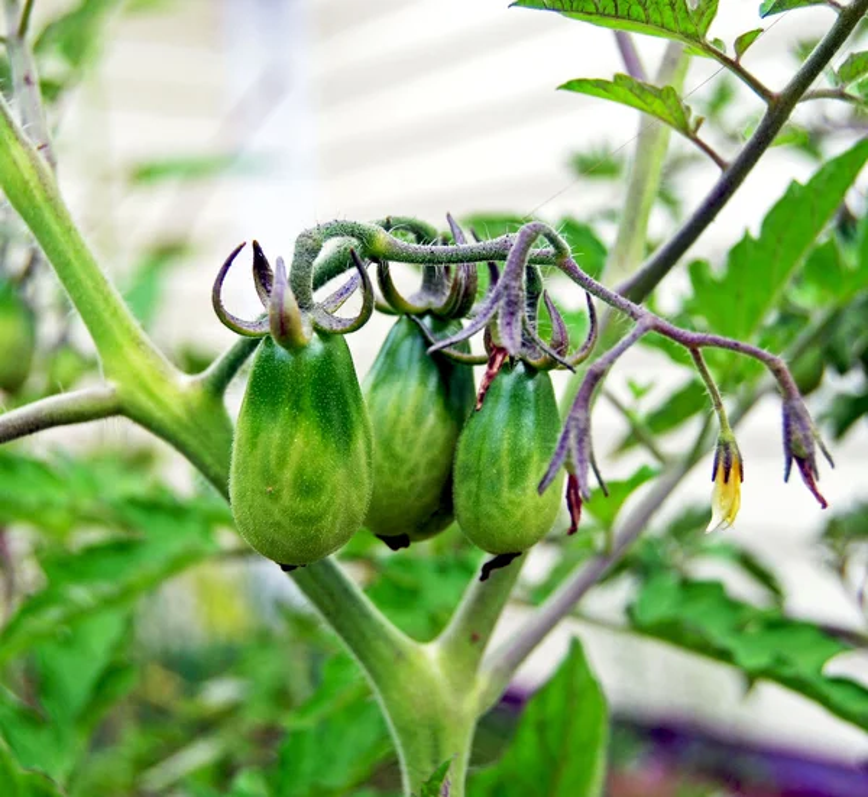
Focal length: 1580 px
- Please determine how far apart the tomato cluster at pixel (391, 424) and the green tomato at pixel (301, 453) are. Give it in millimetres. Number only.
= 31
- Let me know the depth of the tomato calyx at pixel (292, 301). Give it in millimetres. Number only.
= 261
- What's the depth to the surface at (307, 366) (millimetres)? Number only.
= 267
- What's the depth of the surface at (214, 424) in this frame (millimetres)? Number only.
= 301
